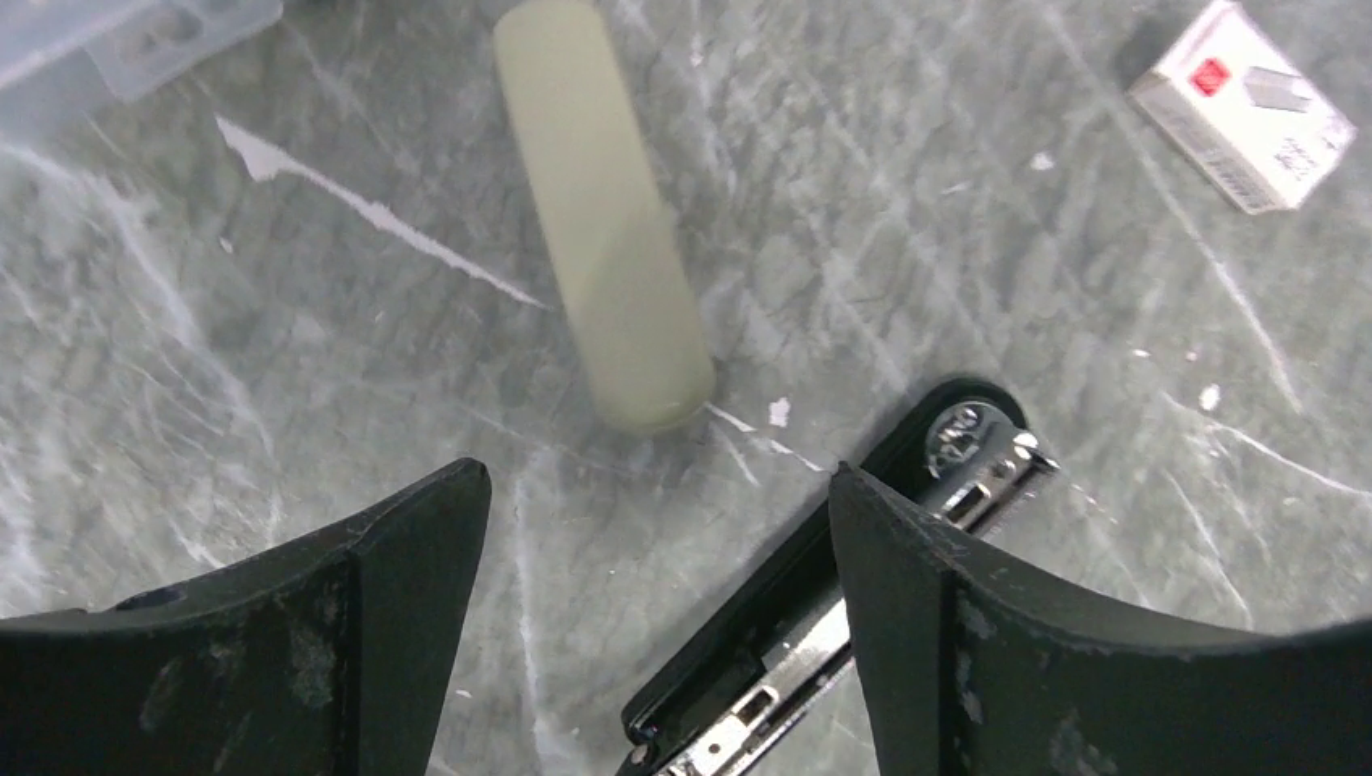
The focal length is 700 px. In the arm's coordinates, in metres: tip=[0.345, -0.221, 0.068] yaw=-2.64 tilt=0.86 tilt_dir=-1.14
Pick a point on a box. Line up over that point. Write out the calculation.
Box: pixel (1249, 120)
Where the gripper would land: (647, 445)
Gap right in the image ≈ 0.171 m
Gap up in the image ≈ 0.096 m
Image right, in the arm's axes = (cos(yaw), sin(yaw)) = (cos(-2.64), sin(-2.64)) = (-0.877, -0.481)
Image up, in the arm's axes = (-sin(yaw), cos(yaw)) = (0.481, -0.877)
Move = gap right × image right + gap up × image up = 0.171 × (-0.877, -0.481) + 0.096 × (0.481, -0.877) = (-0.104, -0.166) m
Target = tip + move = (0.345, -0.221) + (-0.104, -0.166) = (0.241, -0.387) m
Length of the move = √((-0.104)² + (-0.166)²) = 0.196 m
Lined up before moving (within 0.02 m)? 0.196 ≥ 0.02, so no
